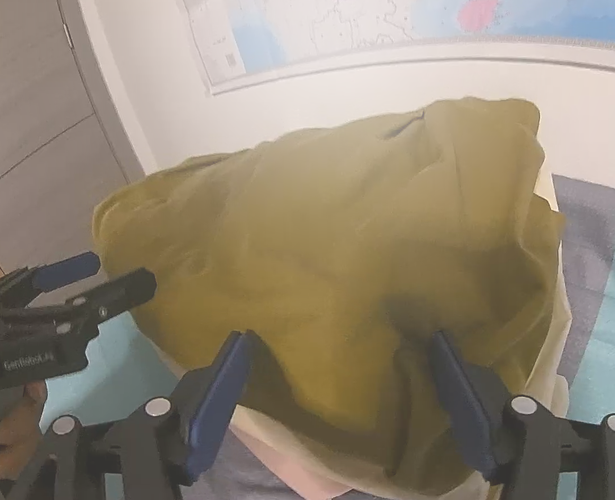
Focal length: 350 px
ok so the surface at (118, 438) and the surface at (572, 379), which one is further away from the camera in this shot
the surface at (572, 379)
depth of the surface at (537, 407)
approximately 63 mm
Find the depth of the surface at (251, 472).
approximately 156 mm
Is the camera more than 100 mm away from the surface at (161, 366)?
yes
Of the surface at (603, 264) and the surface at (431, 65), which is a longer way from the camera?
the surface at (431, 65)
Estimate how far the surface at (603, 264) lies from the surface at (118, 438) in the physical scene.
approximately 273 mm
